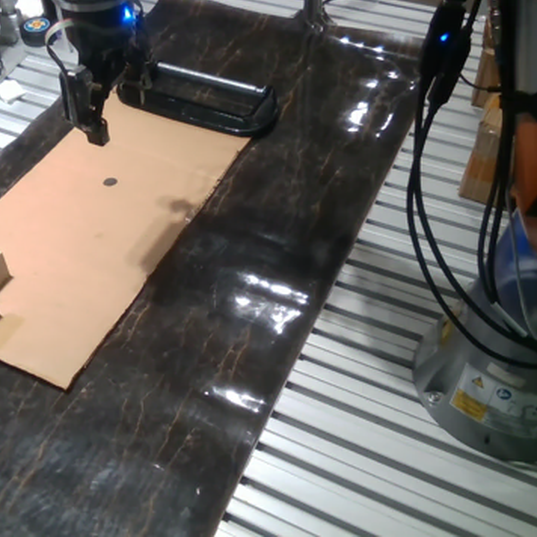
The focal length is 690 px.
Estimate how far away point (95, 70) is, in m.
0.747
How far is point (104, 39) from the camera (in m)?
0.721
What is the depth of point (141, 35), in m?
0.806
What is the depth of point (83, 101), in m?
0.743
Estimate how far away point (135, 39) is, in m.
0.811
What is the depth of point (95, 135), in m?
0.796
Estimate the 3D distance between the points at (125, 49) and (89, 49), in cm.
6.9
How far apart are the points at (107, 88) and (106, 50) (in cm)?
4.9
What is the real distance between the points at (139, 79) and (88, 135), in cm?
10.1
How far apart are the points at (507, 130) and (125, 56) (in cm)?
43.1
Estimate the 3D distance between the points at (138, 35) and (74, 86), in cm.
12.3
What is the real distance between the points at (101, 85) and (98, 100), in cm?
1.7
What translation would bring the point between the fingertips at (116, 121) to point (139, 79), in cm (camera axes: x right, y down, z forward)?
2.8, -5.0, -0.5
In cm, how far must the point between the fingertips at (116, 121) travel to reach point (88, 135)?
5.8
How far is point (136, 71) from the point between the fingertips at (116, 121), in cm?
6.4
